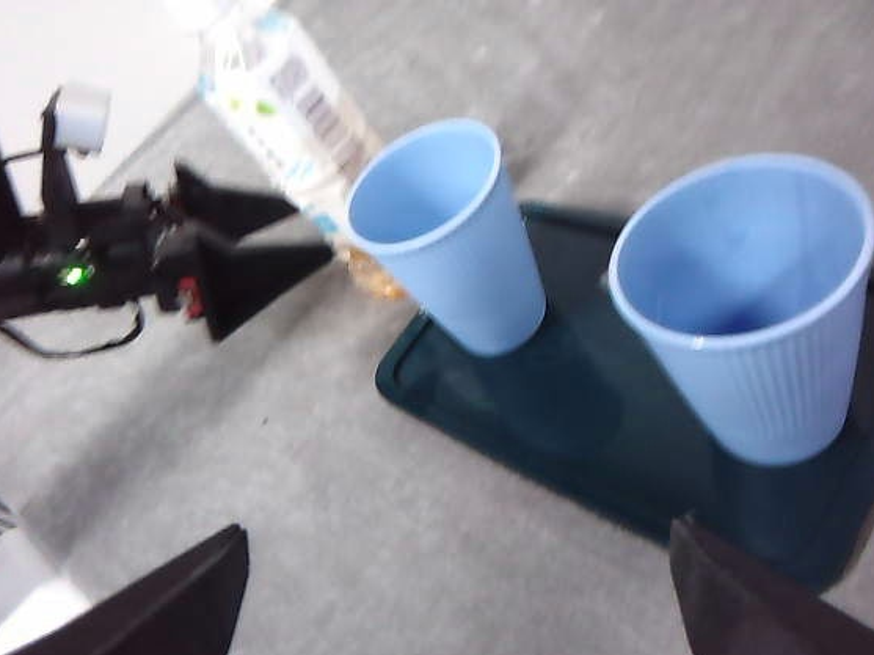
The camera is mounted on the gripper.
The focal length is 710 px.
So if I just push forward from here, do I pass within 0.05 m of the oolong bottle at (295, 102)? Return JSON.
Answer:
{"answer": false}
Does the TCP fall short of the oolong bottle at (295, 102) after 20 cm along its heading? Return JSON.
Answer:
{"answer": true}
